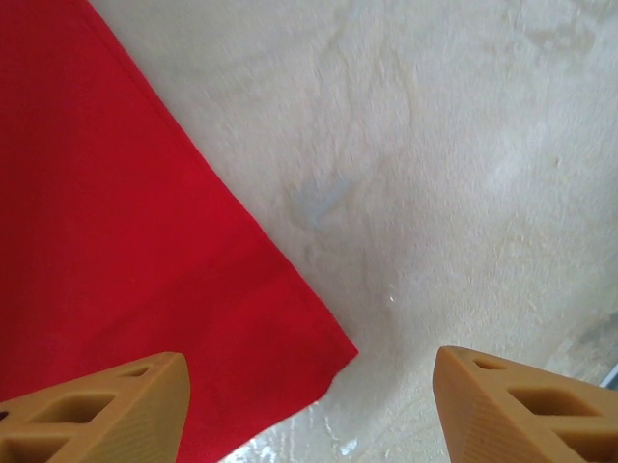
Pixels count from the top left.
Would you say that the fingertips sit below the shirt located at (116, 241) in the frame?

yes

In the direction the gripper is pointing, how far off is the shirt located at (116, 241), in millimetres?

26 mm

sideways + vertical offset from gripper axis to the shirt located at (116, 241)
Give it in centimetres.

5.6 cm to the left; 2.1 cm up

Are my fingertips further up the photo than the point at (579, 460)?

yes

